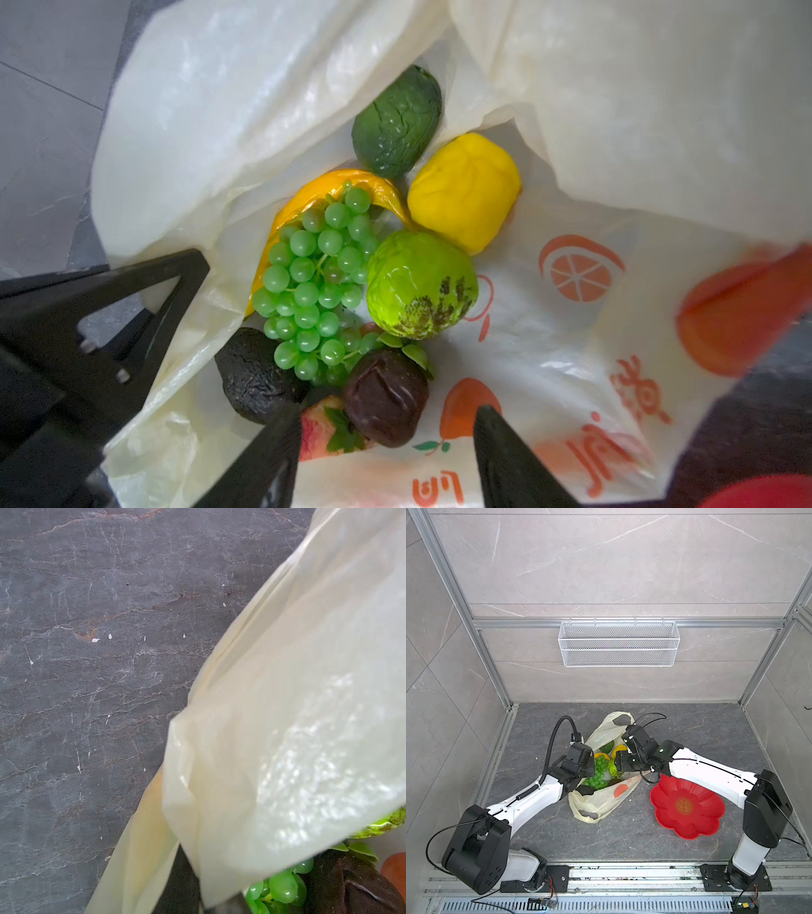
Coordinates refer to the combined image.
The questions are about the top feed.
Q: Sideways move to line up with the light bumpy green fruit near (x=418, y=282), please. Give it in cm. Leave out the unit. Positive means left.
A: -1.8
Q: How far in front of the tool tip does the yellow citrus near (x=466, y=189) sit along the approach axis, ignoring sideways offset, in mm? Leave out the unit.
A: 111
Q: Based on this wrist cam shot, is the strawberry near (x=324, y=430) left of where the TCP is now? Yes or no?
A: Yes
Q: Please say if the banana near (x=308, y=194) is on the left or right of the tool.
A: left
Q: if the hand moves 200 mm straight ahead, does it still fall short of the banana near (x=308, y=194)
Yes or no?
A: No
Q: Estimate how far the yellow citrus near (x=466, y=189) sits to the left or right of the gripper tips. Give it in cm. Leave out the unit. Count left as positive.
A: -5.0
